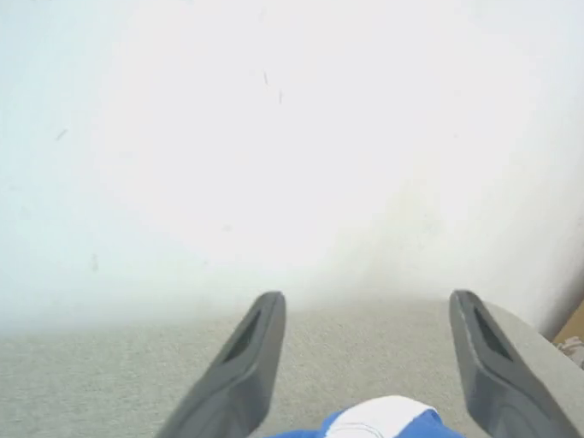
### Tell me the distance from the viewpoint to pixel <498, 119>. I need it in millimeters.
557 mm

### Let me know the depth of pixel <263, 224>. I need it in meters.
0.507 m

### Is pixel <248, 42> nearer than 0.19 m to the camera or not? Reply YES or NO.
NO

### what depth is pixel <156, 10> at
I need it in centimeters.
36.5 cm

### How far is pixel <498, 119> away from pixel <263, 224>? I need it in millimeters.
355 mm

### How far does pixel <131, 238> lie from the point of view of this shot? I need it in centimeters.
45.8 cm

